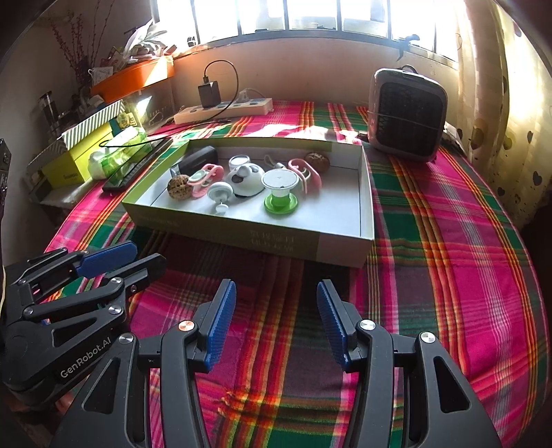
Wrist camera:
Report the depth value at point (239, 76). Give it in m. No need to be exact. 0.50 m.
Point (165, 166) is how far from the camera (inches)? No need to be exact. 9 in.
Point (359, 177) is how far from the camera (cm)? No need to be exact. 22 cm.
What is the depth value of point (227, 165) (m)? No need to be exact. 0.27 m.
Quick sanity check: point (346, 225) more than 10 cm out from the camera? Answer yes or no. Yes.
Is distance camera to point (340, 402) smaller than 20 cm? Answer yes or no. Yes.
